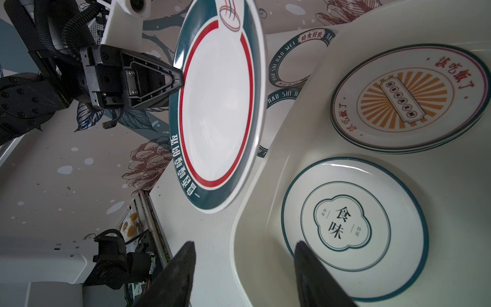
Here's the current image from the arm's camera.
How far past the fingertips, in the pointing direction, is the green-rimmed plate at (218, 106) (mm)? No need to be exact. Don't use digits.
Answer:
One hundred one millimetres
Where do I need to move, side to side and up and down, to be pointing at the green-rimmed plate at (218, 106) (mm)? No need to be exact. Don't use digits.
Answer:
Left: twenty-six millimetres and up: fifty-one millimetres
